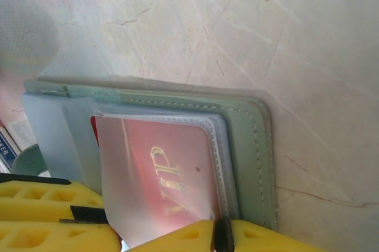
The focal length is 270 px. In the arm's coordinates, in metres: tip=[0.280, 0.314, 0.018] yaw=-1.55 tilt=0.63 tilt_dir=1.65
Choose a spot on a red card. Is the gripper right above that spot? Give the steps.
Red card: pixel (160, 172)
Where the gripper would land: (222, 233)
Gap right in the picture ≈ -0.025 m
Gap up in the picture ≈ 0.018 m
Picture right, in the arm's axes = (cos(yaw), sin(yaw)) = (cos(-1.55), sin(-1.55)) = (0.021, -1.000)
Picture up, in the arm's axes = (-sin(yaw), cos(yaw)) = (1.000, 0.021)
Move = gap right × picture right + gap up × picture up = -0.025 × (0.021, -1.000) + 0.018 × (1.000, 0.021) = (0.017, 0.025) m
Goal = tip + move = (0.280, 0.314) + (0.017, 0.025) = (0.297, 0.339) m
Length of the move = √(0.017² + 0.025²) = 0.030 m
Lined up (within 0.02 m)? 0.030 ≥ 0.02, so no
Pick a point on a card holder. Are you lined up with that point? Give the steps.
Card holder: pixel (250, 138)
Where the gripper would land: (222, 233)
Gap right in the picture ≈ 0.007 m
Gap up in the picture ≈ 0.039 m
Picture right, in the arm's axes = (cos(yaw), sin(yaw)) = (cos(-1.55), sin(-1.55)) = (0.021, -1.000)
Picture up, in the arm's axes = (-sin(yaw), cos(yaw)) = (1.000, 0.021)
Move = gap right × picture right + gap up × picture up = 0.007 × (0.021, -1.000) + 0.039 × (1.000, 0.021) = (0.039, -0.006) m
Goal = tip + move = (0.280, 0.314) + (0.039, -0.006) = (0.319, 0.308) m
Length of the move = √(0.039² + (-0.006)²) = 0.039 m
Lined up (within 0.02 m)? 0.039 ≥ 0.02, so no
